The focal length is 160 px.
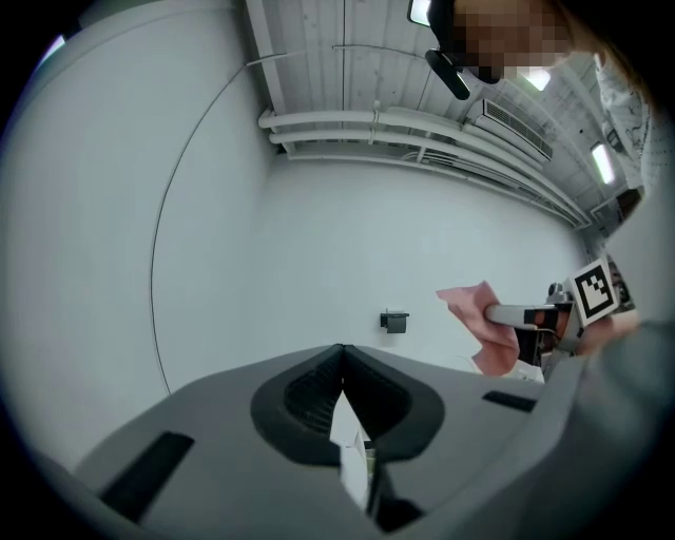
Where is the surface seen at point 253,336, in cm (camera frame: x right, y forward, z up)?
(-64.7, 105.4, -50.9)

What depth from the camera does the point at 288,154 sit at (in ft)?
4.451

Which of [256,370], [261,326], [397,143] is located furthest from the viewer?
[397,143]

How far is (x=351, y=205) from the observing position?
131.5 centimetres

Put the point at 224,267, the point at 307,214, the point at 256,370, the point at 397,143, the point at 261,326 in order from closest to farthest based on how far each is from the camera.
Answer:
1. the point at 256,370
2. the point at 224,267
3. the point at 261,326
4. the point at 307,214
5. the point at 397,143

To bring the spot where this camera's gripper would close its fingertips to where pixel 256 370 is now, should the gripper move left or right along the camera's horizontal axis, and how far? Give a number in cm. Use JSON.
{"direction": "left", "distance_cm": 5.1}

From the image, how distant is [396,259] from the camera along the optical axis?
119.7 cm

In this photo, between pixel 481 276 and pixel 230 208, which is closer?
pixel 230 208

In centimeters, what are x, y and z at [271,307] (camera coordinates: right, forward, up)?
(-50.9, 111.2, -28.5)

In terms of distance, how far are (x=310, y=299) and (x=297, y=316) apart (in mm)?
159

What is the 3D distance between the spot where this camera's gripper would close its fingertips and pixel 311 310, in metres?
1.050

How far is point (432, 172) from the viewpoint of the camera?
1449 mm

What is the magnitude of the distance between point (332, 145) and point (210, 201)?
1471 mm

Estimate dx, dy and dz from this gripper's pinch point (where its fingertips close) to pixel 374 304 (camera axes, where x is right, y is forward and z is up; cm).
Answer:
(24.2, 100.8, -20.1)

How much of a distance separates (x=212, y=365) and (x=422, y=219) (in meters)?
1.906

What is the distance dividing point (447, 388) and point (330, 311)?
109.2 centimetres

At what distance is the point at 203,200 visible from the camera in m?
0.659

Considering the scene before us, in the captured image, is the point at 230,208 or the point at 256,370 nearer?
the point at 256,370

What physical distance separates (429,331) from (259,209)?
1.747 m

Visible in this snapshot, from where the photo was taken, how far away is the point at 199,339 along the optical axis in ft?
2.176

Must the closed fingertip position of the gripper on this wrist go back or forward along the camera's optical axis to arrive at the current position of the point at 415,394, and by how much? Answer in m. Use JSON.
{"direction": "back", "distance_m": 0.059}

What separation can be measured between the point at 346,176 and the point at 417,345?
1576mm

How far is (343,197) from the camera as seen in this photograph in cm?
133.6

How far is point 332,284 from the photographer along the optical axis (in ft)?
3.787

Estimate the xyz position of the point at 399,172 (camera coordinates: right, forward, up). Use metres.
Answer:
(0.601, 1.427, 0.989)

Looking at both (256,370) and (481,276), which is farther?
(481,276)

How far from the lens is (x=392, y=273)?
117.2 cm
